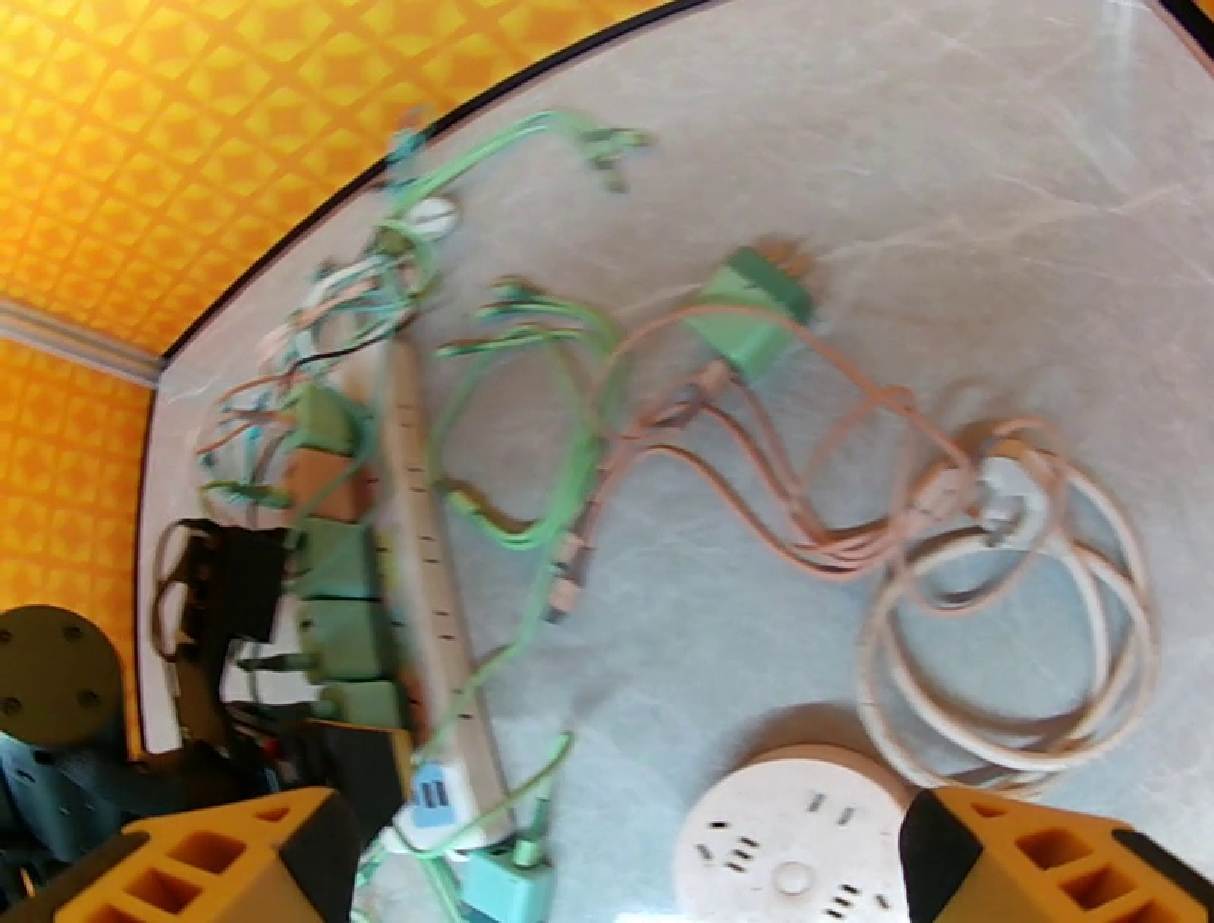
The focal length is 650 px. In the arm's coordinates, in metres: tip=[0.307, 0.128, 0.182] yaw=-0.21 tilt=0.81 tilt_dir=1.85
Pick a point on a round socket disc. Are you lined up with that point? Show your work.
Round socket disc: pixel (789, 852)
Going straight down, the gripper lands at: (828, 697)
Offset right in the image ≈ -0.008 m
Offset up in the image ≈ -0.059 m
Image right, in the arm's axes = (cos(yaw), sin(yaw)) = (cos(-0.21), sin(-0.21)) = (0.978, -0.208)
Image up, in the arm's axes = (-sin(yaw), cos(yaw)) = (0.208, 0.978)
Move = offset right × image right + offset up × image up = -0.008 × (0.978, -0.208) + (-0.059) × (0.208, 0.978) = (-0.020, -0.056) m
Goal = tip + move = (0.307, 0.128) + (-0.020, -0.056) = (0.287, 0.072) m
Distance to move = √((-0.020)² + (-0.056)²) = 0.059 m
Lined up (within 0.02 m)? 0.059 ≥ 0.02, so no
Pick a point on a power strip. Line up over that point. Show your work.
Power strip: pixel (431, 609)
Going straight down, the gripper lands at: (828, 697)
Offset right in the image ≈ -0.195 m
Offset up in the image ≈ 0.040 m
Image right, in the arm's axes = (cos(yaw), sin(yaw)) = (cos(-0.21), sin(-0.21)) = (0.978, -0.208)
Image up, in the arm's axes = (-sin(yaw), cos(yaw)) = (0.208, 0.978)
Move = offset right × image right + offset up × image up = -0.195 × (0.978, -0.208) + 0.040 × (0.208, 0.978) = (-0.182, 0.080) m
Goal = tip + move = (0.307, 0.128) + (-0.182, 0.080) = (0.125, 0.208) m
Distance to move = √((-0.182)² + 0.080²) = 0.199 m
Lined up already (within 0.02 m)? 0.199 ≥ 0.02, so no
